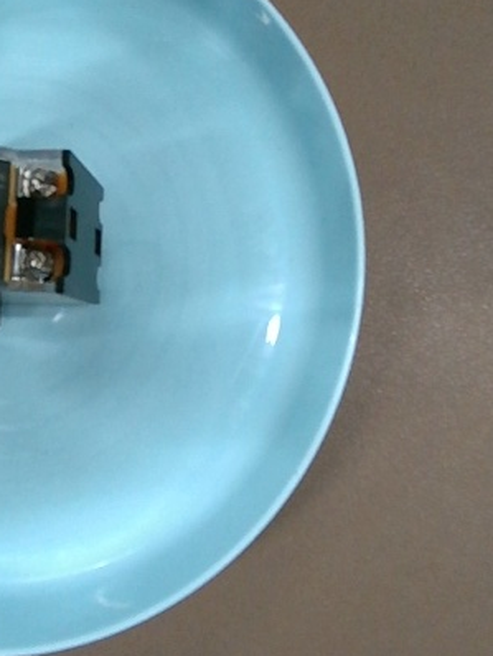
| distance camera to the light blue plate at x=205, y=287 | 16.0 centimeters |
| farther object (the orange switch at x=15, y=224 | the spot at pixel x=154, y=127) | the spot at pixel x=154, y=127 |
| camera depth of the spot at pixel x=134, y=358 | 16.1 centimeters |
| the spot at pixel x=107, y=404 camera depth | 16.1 centimeters |
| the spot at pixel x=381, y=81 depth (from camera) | 16.2 centimeters |
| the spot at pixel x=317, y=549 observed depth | 16.6 centimeters |
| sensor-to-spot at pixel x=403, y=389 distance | 16.4 centimeters |
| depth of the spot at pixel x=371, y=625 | 16.6 centimeters |
